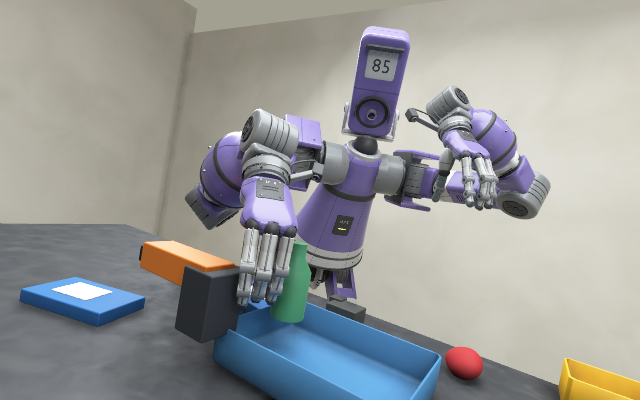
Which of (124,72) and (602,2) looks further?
(124,72)

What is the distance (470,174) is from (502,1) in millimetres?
1357

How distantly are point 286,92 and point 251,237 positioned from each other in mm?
1887

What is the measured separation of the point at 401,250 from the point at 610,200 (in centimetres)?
82.6

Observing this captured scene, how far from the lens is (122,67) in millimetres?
2289

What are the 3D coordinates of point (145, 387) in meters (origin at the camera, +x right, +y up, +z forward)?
(-0.168, -0.180, 0.336)

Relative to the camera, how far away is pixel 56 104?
202.2 cm

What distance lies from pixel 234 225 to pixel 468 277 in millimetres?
1434

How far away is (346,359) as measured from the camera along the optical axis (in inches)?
17.79

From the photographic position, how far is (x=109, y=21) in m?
2.180

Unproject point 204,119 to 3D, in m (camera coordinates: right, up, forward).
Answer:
(-0.827, 0.576, 2.502)

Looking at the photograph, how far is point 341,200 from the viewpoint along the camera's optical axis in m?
1.034

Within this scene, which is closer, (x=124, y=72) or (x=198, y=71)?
(x=124, y=72)

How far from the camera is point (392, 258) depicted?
1.714 metres

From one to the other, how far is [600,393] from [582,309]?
1.139 m

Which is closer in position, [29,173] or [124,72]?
[29,173]

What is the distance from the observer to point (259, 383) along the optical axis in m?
0.356

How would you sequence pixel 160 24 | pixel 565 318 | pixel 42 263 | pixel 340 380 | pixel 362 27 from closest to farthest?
pixel 340 380 → pixel 42 263 → pixel 565 318 → pixel 362 27 → pixel 160 24

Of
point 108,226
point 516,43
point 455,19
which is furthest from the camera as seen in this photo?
point 455,19

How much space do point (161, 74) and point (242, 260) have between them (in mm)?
2583

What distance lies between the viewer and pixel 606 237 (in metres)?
1.294

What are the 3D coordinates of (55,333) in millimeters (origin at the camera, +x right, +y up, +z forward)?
(-305, -154, 402)

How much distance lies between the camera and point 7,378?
0.315m
